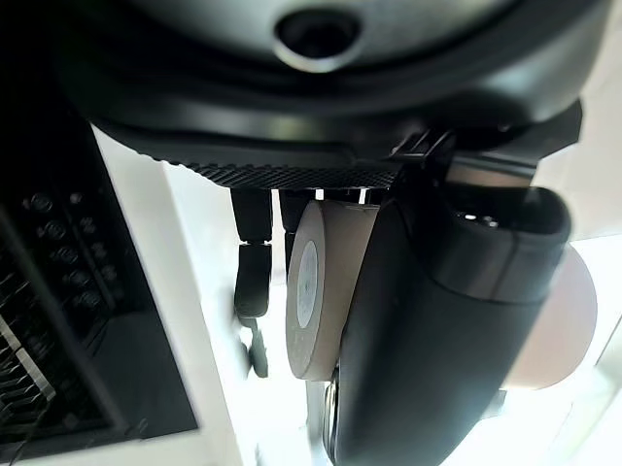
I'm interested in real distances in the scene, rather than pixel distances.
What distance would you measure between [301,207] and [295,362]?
66 millimetres

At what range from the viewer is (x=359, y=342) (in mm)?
74

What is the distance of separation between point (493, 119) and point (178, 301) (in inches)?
11.46

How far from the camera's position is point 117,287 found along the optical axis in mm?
272

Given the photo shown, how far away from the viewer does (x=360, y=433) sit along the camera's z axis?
0.08 m

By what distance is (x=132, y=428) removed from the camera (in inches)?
14.61

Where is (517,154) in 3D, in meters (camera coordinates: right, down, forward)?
(0.034, -0.016, 0.052)

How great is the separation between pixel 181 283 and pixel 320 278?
8.62 inches

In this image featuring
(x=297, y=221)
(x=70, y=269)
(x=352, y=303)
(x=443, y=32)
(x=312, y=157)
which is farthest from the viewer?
(x=70, y=269)

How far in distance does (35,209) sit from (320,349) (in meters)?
0.28

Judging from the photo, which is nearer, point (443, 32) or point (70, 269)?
point (443, 32)

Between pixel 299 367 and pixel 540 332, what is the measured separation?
10.0cm

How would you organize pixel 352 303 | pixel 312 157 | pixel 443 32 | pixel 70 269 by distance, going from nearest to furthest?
pixel 443 32 < pixel 312 157 < pixel 352 303 < pixel 70 269

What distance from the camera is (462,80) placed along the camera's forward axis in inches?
1.69

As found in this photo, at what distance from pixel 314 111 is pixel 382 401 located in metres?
0.07

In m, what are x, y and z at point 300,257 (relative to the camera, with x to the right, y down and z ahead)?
(-0.010, 0.005, 0.117)

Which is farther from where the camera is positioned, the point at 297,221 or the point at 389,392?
the point at 297,221

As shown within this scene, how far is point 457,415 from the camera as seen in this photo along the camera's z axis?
6.9 centimetres

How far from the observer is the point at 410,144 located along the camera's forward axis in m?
0.06

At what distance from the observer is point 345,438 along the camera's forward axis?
0.270ft

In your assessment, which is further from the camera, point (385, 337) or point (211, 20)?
point (385, 337)

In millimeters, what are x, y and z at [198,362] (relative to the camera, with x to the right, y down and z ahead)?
(-134, 124, 313)

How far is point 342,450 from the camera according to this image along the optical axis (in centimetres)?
8.5
